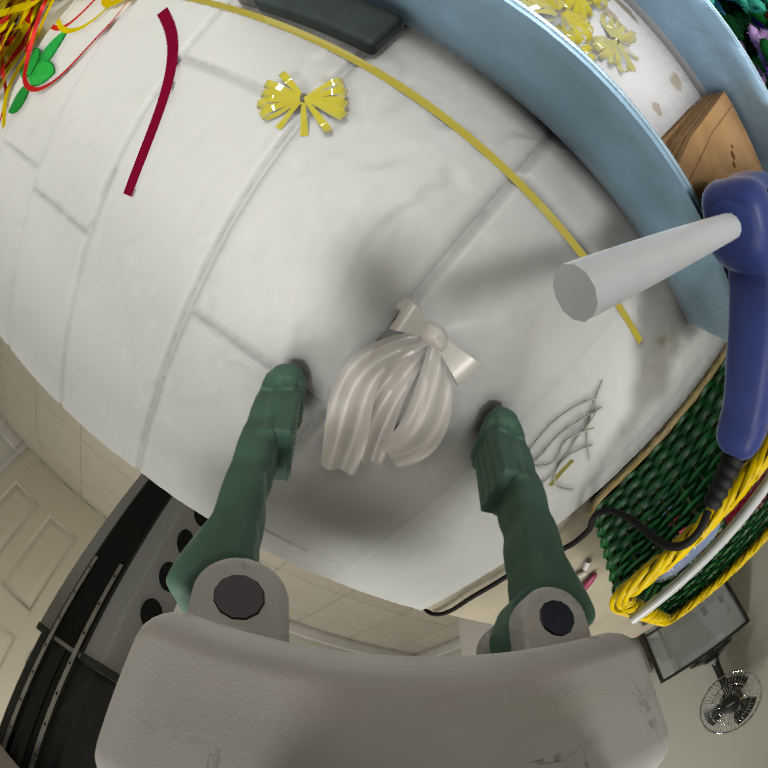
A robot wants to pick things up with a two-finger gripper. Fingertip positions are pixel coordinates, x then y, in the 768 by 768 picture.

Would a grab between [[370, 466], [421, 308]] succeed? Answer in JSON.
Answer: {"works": false, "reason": "too_narrow"}

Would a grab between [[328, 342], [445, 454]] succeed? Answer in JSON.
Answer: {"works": true}

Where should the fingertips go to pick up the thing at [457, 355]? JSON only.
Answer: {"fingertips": [[307, 376], [470, 418]]}

